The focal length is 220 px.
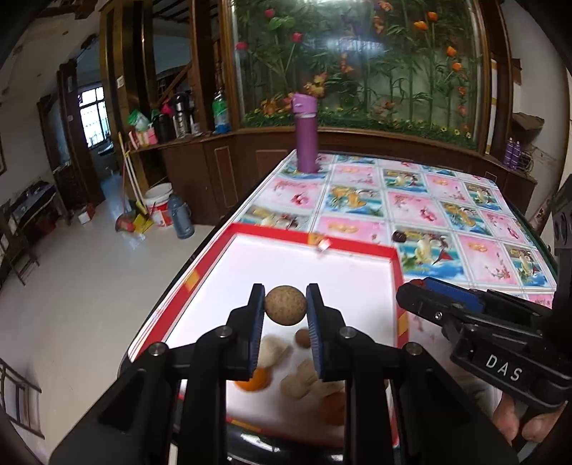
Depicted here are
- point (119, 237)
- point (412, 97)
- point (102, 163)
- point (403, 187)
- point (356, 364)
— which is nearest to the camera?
point (356, 364)

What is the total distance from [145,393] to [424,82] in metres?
1.675

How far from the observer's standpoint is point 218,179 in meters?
1.525

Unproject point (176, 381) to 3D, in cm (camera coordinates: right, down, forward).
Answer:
(-4.2, 5.6, 6.4)

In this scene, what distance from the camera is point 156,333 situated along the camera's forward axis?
199 millimetres

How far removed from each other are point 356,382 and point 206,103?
1699mm

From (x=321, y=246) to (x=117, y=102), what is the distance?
2203mm

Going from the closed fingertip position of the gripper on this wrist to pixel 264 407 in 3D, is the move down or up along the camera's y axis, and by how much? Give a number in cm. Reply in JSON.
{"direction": "down", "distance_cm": 12.4}

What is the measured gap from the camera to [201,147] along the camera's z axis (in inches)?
52.55

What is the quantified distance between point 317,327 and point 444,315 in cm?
8.0

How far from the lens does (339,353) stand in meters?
0.070

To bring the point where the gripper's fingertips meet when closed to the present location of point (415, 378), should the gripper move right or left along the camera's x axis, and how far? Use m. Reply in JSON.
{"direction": "right", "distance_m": 0.043}

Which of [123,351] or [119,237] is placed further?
[119,237]

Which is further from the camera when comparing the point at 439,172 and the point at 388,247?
the point at 439,172

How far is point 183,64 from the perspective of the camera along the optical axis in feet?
11.061

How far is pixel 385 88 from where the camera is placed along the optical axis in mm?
1052

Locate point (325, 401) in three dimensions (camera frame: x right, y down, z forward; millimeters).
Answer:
(36, 139, 144)

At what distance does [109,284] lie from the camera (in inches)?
48.75

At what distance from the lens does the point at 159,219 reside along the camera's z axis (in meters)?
1.705

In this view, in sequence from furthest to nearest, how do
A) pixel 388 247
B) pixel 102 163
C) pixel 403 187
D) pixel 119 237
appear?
pixel 102 163, pixel 119 237, pixel 403 187, pixel 388 247

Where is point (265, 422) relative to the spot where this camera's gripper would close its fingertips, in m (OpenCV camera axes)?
(-0.016, 0.133, 0.015)

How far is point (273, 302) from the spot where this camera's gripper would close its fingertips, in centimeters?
1.5

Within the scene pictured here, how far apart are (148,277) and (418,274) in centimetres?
154.8

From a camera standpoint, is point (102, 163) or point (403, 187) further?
point (102, 163)

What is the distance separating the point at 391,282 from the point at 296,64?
1.402 metres

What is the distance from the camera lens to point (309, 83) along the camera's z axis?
1121mm

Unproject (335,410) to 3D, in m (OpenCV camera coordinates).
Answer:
(0.041, 0.140, 0.132)
